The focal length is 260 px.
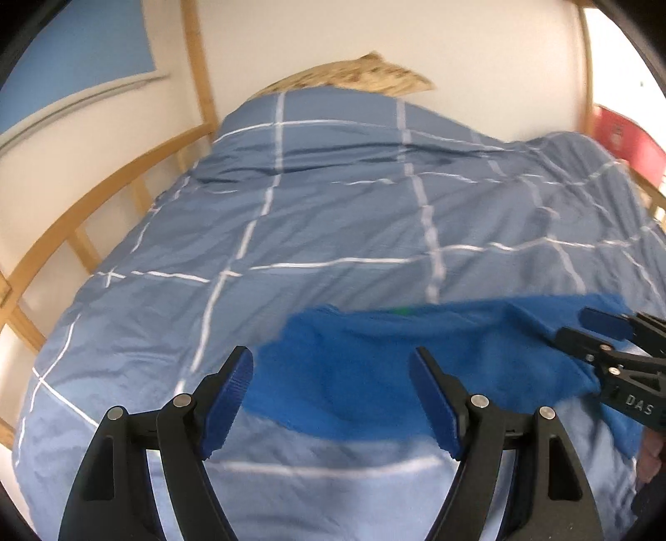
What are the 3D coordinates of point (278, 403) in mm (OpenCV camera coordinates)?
(-47, 110, 212)

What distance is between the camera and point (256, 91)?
33.90 inches

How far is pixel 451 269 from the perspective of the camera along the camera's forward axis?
1.112ft

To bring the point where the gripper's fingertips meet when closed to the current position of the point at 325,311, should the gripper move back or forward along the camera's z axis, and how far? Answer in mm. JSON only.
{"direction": "forward", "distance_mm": 118}

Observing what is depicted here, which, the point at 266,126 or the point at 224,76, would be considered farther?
the point at 224,76

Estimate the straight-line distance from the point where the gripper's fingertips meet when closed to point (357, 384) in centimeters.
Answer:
11.9

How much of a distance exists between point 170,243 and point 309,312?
0.388 metres

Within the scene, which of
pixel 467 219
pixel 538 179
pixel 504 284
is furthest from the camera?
pixel 538 179

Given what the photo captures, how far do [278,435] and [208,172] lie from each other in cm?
69.9

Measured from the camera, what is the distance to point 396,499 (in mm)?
161

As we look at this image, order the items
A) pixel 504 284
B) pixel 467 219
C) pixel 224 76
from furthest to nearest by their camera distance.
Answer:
pixel 224 76
pixel 467 219
pixel 504 284

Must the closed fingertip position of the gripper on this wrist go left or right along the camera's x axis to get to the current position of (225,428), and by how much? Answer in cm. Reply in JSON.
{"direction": "left", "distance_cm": 3.7}

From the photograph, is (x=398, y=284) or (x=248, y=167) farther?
(x=248, y=167)

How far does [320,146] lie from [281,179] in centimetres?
13.5

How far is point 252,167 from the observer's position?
23.98 inches

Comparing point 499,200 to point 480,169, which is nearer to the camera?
point 499,200

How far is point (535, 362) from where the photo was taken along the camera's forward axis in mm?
210

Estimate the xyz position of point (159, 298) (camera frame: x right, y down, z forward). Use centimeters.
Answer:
(-28.7, 2.5, 36.1)

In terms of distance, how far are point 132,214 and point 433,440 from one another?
932 mm

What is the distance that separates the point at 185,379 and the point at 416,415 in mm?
271

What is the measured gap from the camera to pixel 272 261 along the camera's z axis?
1.252ft

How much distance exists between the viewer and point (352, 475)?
0.186 metres

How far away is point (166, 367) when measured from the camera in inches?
11.12

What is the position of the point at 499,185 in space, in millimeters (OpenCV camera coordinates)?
(392, -226, 467)

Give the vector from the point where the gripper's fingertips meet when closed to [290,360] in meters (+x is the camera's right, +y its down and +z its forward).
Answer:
(-0.039, 0.042, 0.114)

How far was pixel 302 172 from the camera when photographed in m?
0.591

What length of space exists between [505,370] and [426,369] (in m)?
0.209
